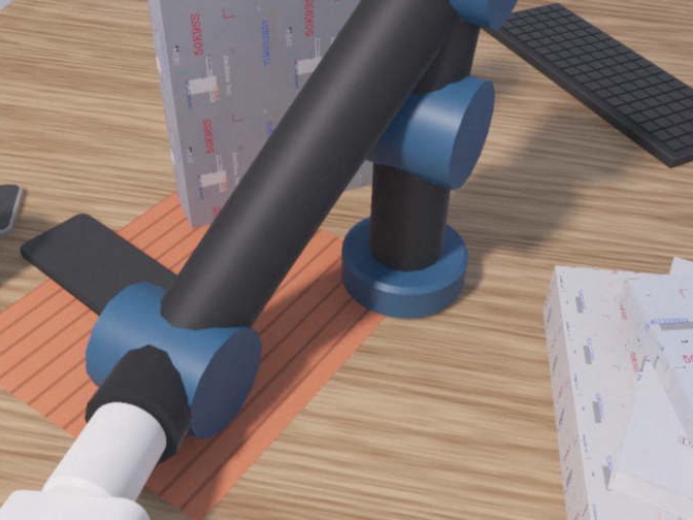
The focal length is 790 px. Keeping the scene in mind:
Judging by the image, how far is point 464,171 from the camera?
0.577 m

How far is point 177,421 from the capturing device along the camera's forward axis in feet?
1.603

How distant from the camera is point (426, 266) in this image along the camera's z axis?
25.23 inches

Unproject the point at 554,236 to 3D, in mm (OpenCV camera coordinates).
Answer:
(194, -22, 731)

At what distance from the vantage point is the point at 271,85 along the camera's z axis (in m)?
0.665

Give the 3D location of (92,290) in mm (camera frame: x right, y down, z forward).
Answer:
(-208, 25, 653)

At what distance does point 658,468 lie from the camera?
45.9cm

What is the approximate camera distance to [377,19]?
1.637ft

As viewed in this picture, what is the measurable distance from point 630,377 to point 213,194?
0.386 m

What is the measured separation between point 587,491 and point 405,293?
21.4 centimetres

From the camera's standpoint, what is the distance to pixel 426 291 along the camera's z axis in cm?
62.6

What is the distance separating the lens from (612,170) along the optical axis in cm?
81.2

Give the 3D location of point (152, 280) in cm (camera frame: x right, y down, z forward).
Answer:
(-16.2, 1.7, 66.4)

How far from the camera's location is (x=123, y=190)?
769mm

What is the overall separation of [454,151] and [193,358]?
22.1cm

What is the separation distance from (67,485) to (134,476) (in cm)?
3.7
